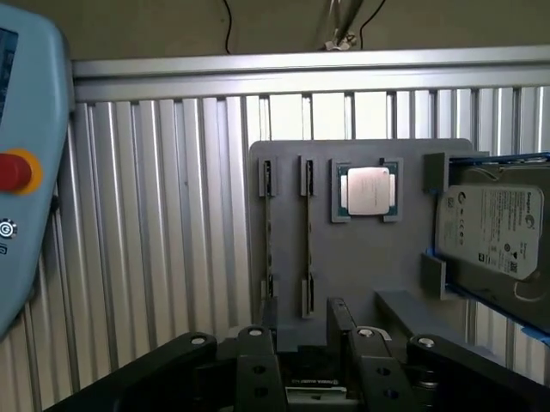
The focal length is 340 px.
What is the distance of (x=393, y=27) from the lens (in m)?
1.11

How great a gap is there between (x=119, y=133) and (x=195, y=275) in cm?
15.2

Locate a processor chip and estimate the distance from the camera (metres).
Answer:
(369, 188), 0.300 metres

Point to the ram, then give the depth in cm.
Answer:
[308, 232], 31.3 cm

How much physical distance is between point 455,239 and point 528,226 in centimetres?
7.9

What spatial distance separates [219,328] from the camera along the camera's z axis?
33.1 cm

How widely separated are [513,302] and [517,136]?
186mm

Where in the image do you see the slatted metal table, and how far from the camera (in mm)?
(163, 223), 323 mm

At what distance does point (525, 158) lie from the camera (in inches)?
8.28

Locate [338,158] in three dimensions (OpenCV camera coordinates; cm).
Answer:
(5.7, -4.6, 30.3)

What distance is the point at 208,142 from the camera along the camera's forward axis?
0.32m

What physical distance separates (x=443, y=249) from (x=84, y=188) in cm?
33.5

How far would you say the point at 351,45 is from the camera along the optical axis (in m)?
0.72

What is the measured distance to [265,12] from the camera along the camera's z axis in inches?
43.40

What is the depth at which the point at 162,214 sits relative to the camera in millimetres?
322

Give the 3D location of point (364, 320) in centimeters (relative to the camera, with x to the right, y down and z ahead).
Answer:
(8.7, 10.6, 32.3)

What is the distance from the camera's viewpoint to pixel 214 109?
0.32 m

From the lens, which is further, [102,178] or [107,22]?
[107,22]

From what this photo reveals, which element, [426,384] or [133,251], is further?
[133,251]

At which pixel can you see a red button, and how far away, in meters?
(21,163), 0.260 meters

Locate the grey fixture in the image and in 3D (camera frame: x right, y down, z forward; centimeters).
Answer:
[379,267], at (10.0, 5.4, 32.0)

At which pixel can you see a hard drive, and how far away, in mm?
(490, 228), 237 mm

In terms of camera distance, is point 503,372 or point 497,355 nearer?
point 503,372
